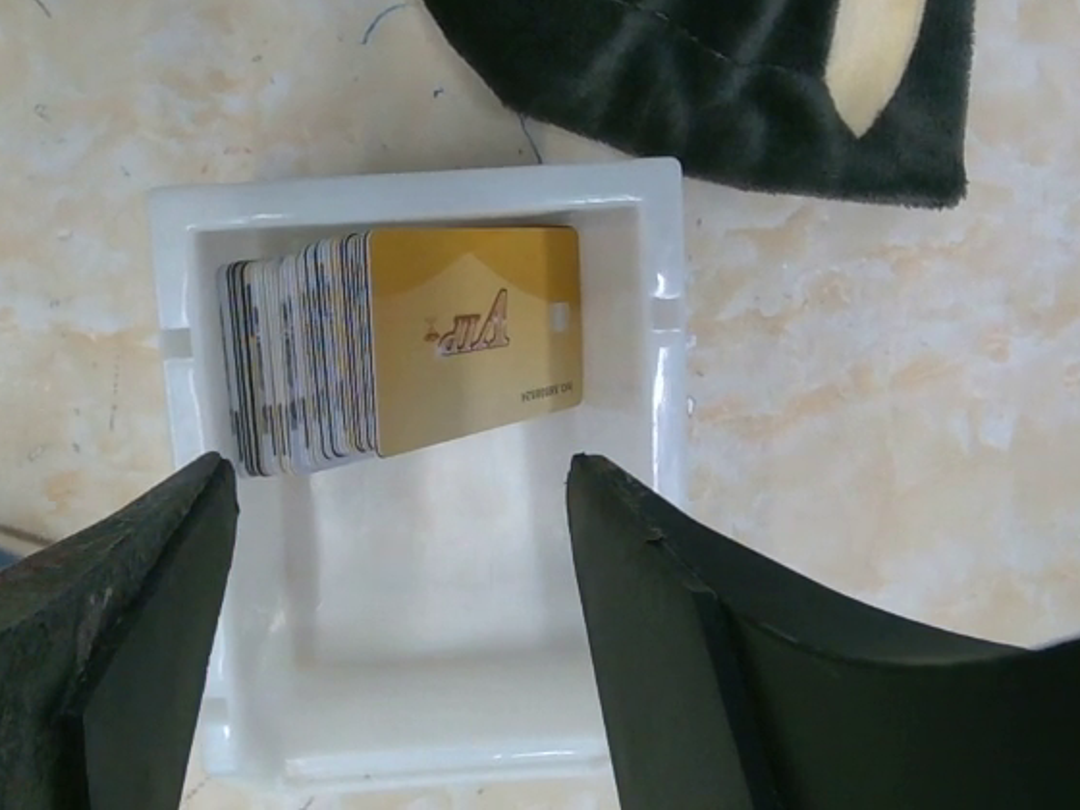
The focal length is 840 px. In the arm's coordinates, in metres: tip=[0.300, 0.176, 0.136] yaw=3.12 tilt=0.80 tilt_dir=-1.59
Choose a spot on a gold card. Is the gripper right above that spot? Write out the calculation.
Gold card: pixel (475, 288)
Spot straight below the gripper: (406, 423)
Offset right in the picture ≈ 0.017 m
Offset up in the picture ≈ 0.032 m
Picture right, in the arm's axes = (cos(yaw), sin(yaw)) = (cos(3.12), sin(3.12)) = (-1.000, 0.022)
Picture up, in the arm's axes = (-sin(yaw), cos(yaw)) = (-0.022, -1.000)
Move = offset right × picture right + offset up × picture up = 0.017 × (-1.000, 0.022) + 0.032 × (-0.022, -1.000) = (-0.018, -0.032) m
New position = tip + move = (0.300, 0.176) + (-0.018, -0.032) = (0.282, 0.144) m
Length of the move = √((-0.018)² + (-0.032)²) = 0.037 m
Lined up (within 0.02 m)? 0.037 ≥ 0.02, so no
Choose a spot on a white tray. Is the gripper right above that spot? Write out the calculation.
White tray: pixel (400, 660)
Spot straight below the gripper: (406, 423)
Offset right in the picture ≈ -0.002 m
Offset up in the picture ≈ -0.093 m
Picture right, in the arm's axes = (cos(yaw), sin(yaw)) = (cos(3.12), sin(3.12)) = (-1.000, 0.022)
Picture up, in the arm's axes = (-sin(yaw), cos(yaw)) = (-0.022, -1.000)
Move = offset right × picture right + offset up × picture up = -0.002 × (-1.000, 0.022) + (-0.093) × (-0.022, -1.000) = (0.004, 0.093) m
New position = tip + move = (0.300, 0.176) + (0.004, 0.093) = (0.304, 0.269) m
Length of the move = √(0.004² + 0.093²) = 0.093 m
Lined up (within 0.02 m)? 0.093 ≥ 0.02, so no
